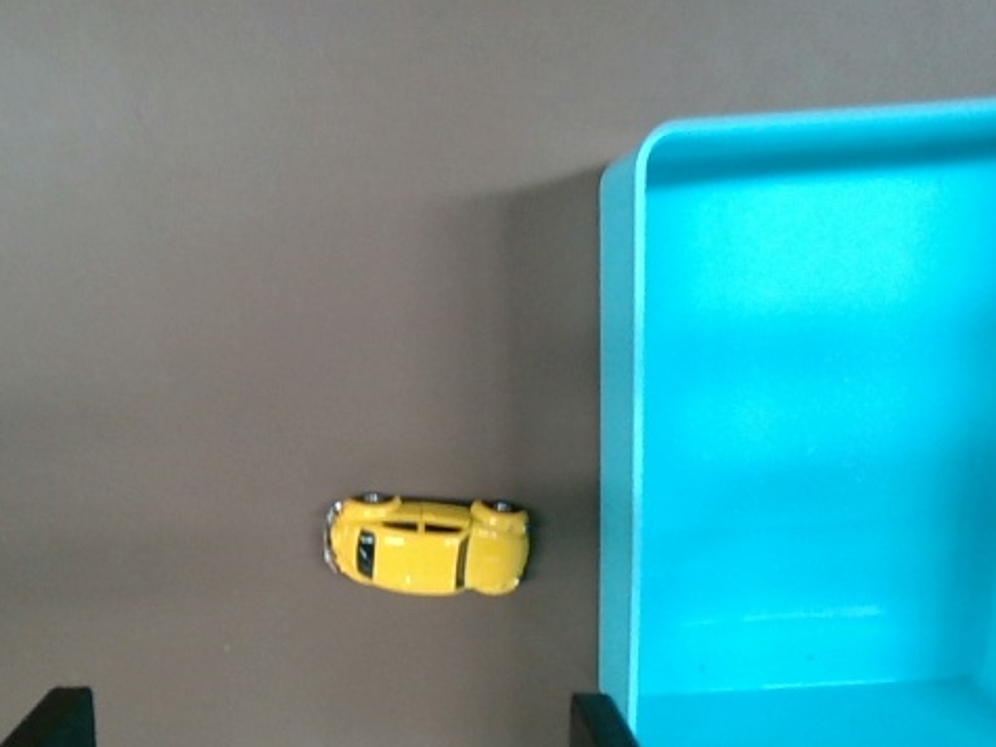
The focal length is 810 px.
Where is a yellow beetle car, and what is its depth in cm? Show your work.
Location: (392, 542)
Opposite edges: (324, 539), (529, 552)
Apparent size = √((529 − 324)² + (552 − 539)²) = 205 px
Actual size ≈ 10.8 cm
Distance = focal length × actual size / apparent size = 810 × 10.8 / 205 = 42.7 cm
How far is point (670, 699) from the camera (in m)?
0.47
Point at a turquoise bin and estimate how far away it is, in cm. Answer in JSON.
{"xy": [829, 601], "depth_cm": 45.3}
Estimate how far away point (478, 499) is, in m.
0.44
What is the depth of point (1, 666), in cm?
46.9
